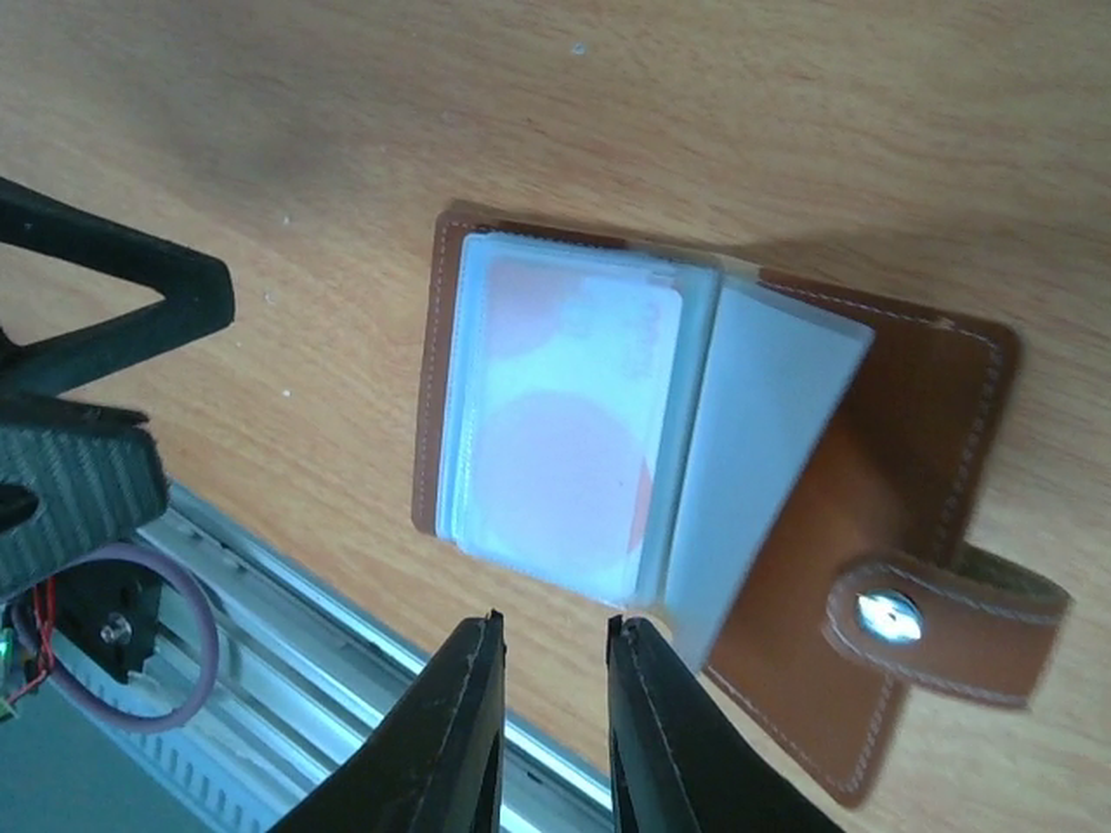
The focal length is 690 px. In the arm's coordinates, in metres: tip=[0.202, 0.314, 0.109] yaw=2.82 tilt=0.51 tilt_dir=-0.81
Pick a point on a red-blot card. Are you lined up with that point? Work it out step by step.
Red-blot card: pixel (556, 443)
Spot straight below the gripper: (699, 493)
Error right in the picture ≈ -0.043 m
Error up in the picture ≈ 0.005 m
Picture right, in the arm's axes = (cos(yaw), sin(yaw)) = (cos(2.82), sin(2.82)) = (-0.949, 0.316)
Picture up, in the arm's axes = (-sin(yaw), cos(yaw)) = (-0.316, -0.949)
Move = error right * picture right + error up * picture up = -0.043 * (-0.949, 0.316) + 0.005 * (-0.316, -0.949) = (0.039, -0.018) m
Goal = tip + move = (0.202, 0.314) + (0.039, -0.018) = (0.241, 0.296) m
Length of the move = sqrt(0.039^2 + (-0.018)^2) = 0.043 m
Lined up (within 0.02 m)? 0.043 >= 0.02, so no
